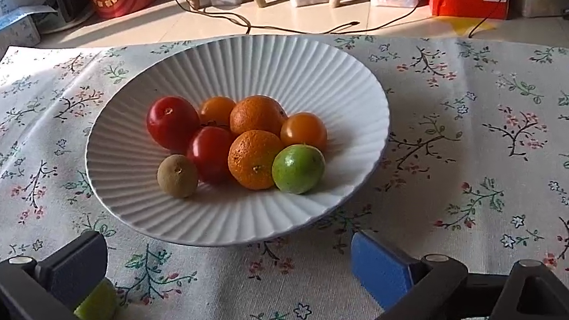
the green lime @ (296,169) width estimate:
0.03 meters
line length the green lime @ (296,169) to the brown kiwi @ (176,176):
0.07 meters
